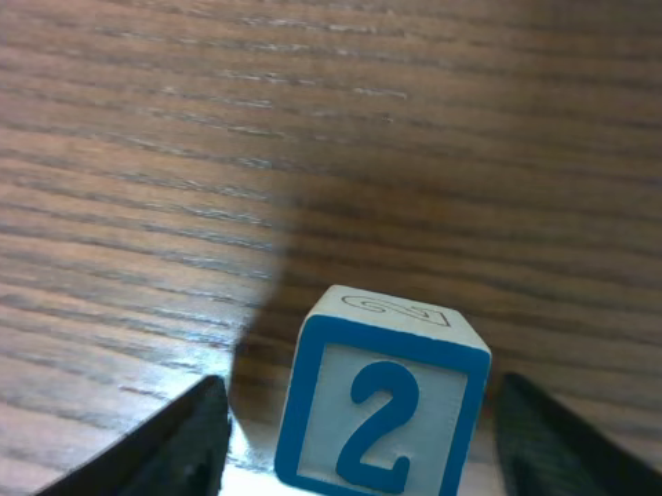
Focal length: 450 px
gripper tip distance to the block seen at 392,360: 0.03 m
